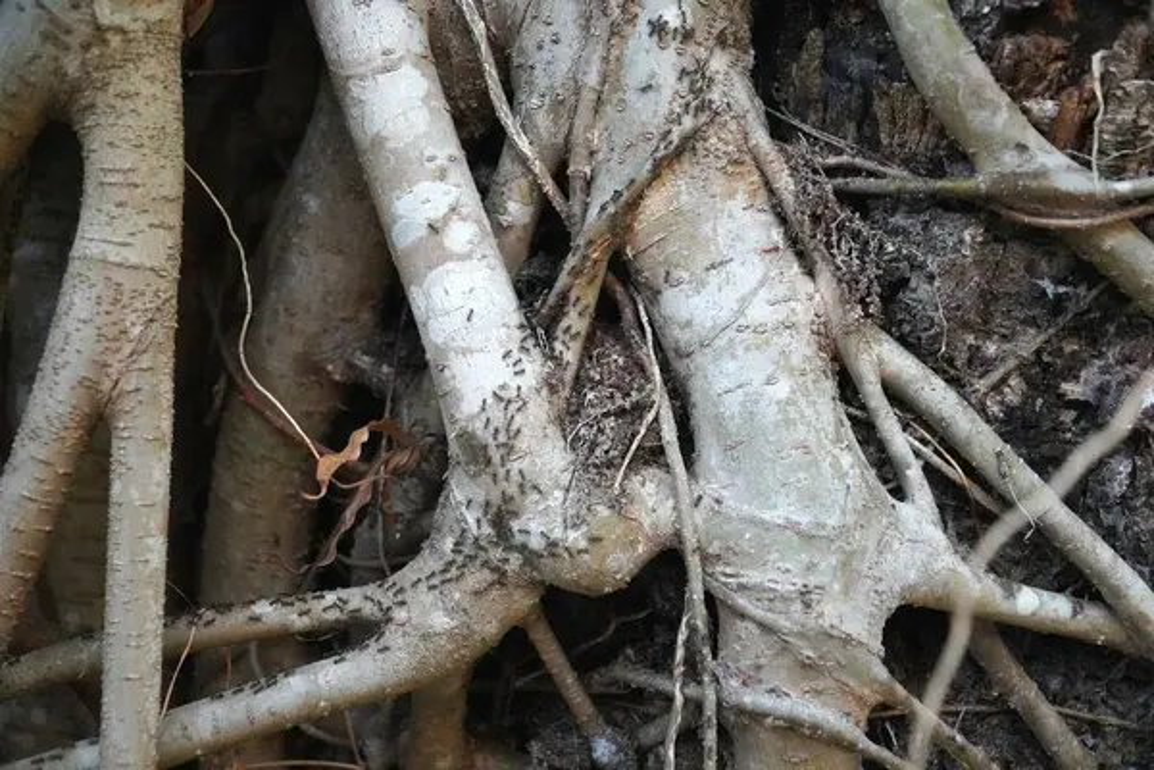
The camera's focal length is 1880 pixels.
Along whichever side is longest, how long is the thin tree root located at (835, 308)? Use millimetres. A rough figure will do. Answer: about 175 millimeters
How far from the thin twig located at (247, 320) is the exposed tree root located at (295, 376)? Use millimetres. A rough figure will do. Answer: about 65 millimeters
how far apart the dead leaf located at (354, 451) and the thin tree root located at (835, 308)
Use millimetres. A rough figure will do. Answer: about 187 millimeters
how wide would u say the thin twig located at (247, 320) is
Use millimetres. A rough figure will do. Answer: about 3 millimeters
Which sits closer to the camera, the thin tree root located at (835, 308) or the exposed tree root located at (295, 376), in this frame? Answer: the thin tree root
